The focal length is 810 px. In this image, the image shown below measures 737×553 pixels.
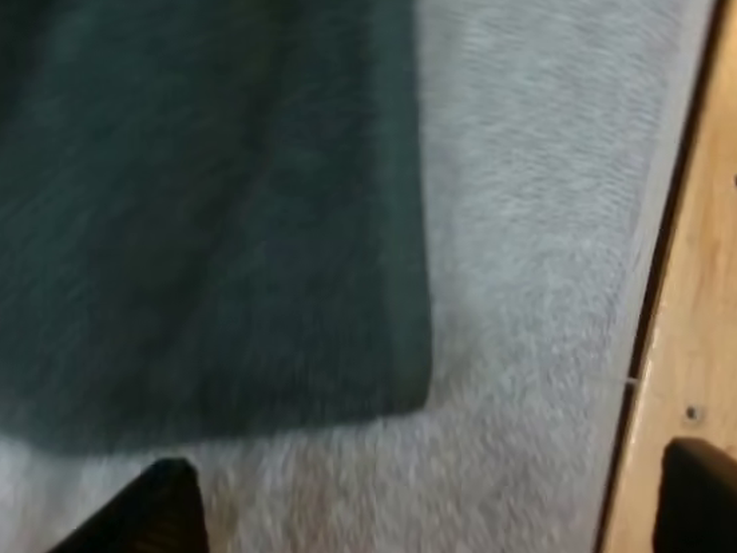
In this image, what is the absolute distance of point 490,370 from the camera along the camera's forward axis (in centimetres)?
22.3

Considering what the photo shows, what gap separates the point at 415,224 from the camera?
227 mm

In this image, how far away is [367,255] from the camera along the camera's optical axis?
0.23 meters

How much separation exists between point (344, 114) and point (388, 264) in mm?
44

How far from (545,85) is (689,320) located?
78 millimetres

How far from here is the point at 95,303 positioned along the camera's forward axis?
220mm

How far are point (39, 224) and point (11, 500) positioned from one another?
0.07 metres

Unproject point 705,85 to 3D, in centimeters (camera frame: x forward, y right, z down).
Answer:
(23.3, 9.6, -5.4)

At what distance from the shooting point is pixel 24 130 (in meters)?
0.22

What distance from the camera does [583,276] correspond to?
8.94 inches

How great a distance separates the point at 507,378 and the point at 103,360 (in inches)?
4.28

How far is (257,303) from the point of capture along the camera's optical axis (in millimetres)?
222

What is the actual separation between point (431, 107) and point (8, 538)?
0.530 ft

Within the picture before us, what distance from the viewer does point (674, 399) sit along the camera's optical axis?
0.725ft

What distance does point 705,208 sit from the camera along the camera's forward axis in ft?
0.75

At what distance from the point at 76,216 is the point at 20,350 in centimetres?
3.8

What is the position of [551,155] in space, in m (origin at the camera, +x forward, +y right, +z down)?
(0.232, 0.052, -0.034)

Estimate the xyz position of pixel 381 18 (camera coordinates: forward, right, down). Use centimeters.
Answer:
(23.4, 0.4, -7.3)
